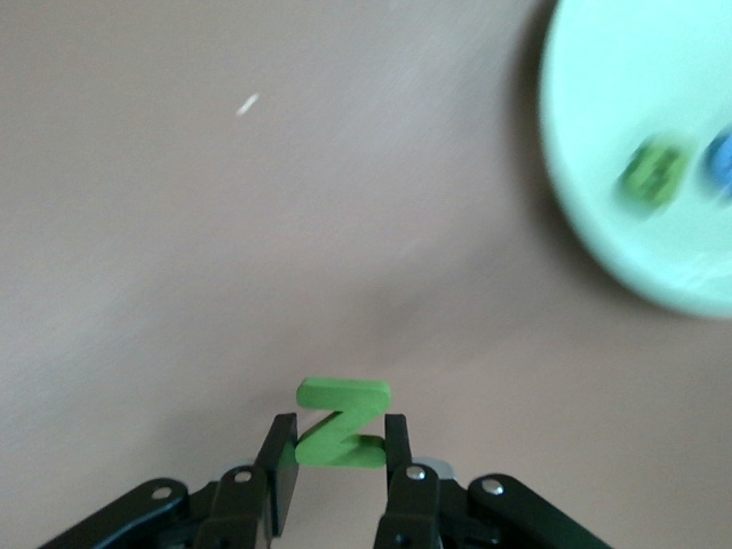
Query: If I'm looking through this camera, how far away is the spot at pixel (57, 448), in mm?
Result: 209 mm
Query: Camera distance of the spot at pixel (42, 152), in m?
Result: 0.192 m
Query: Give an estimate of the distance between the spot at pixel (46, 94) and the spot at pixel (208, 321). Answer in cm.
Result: 12.0 cm
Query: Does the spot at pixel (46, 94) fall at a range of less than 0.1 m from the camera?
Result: nope
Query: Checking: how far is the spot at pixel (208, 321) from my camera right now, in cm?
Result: 20.7 cm
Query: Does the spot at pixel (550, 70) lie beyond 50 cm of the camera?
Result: nope
